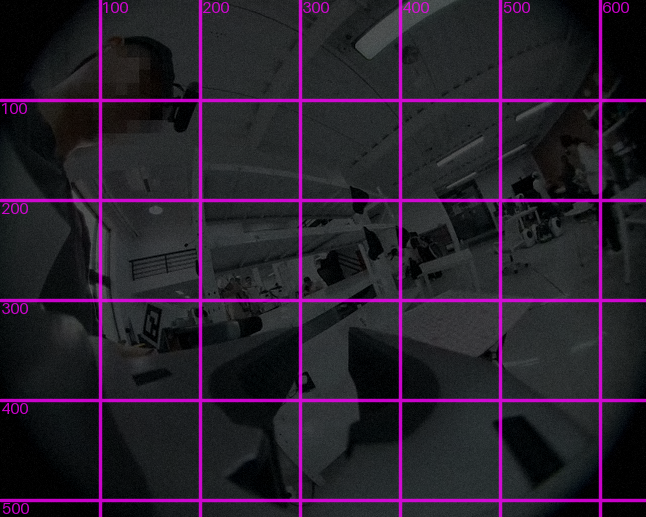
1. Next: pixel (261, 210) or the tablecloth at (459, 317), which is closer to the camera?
the tablecloth at (459, 317)
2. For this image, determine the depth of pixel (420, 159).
2783 millimetres
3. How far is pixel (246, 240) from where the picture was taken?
604 millimetres
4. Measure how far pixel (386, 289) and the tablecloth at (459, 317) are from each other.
1398 millimetres
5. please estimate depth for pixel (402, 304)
1368 millimetres
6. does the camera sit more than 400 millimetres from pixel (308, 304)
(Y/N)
Y
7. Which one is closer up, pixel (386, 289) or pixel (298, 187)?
pixel (298, 187)
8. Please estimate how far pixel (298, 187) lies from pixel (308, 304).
816 millimetres
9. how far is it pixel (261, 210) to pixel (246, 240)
697 millimetres
